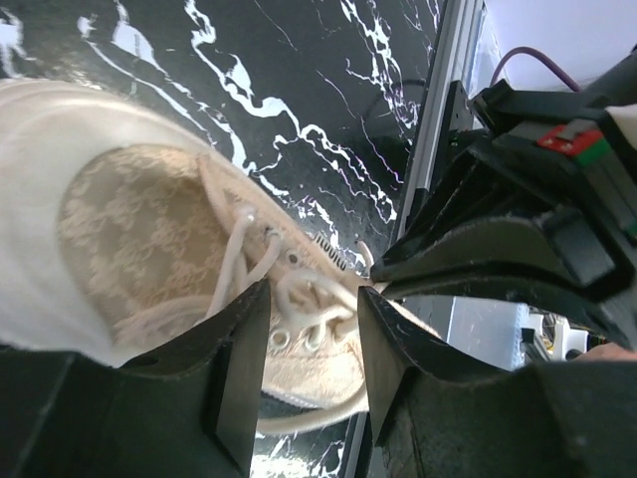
**Question:** How far from the spot at pixel <318, 197> is the spot at pixel <350, 239>?
(A) 93 mm (B) 50 mm
**Answer:** (B)

**Question:** What is the distance between the camera and the spot at pixel <433, 37>?
(A) 444 mm (B) 279 mm
**Answer:** (A)

**Question:** Which one is less deep in the scene, the spot at pixel <402, 276> or the spot at pixel <350, 239>?
(A) the spot at pixel <402, 276> (B) the spot at pixel <350, 239>
**Answer:** (A)

**Question:** For this image, determine the depth of the spot at pixel <317, 19>.
(A) 588 mm (B) 277 mm
**Answer:** (B)

**Question:** In the actual world, the spot at pixel <433, 37> is how far from the spot at pixel <402, 276>?
(A) 216 mm (B) 374 mm
**Answer:** (B)

